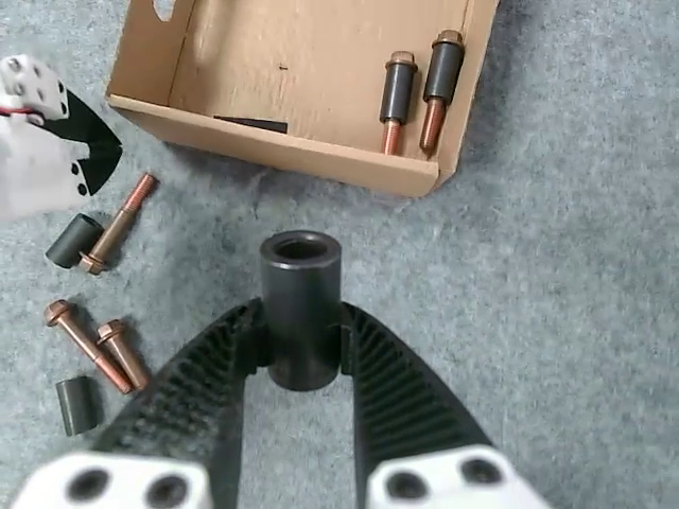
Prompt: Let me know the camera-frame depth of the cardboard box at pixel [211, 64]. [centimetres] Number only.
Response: 33.4

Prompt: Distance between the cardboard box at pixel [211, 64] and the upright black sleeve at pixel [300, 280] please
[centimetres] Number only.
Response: 26.6

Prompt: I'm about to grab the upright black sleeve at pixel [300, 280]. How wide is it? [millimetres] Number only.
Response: 20

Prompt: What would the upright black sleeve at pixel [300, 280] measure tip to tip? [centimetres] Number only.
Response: 4.4

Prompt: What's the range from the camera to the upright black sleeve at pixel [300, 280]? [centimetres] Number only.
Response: 11.8

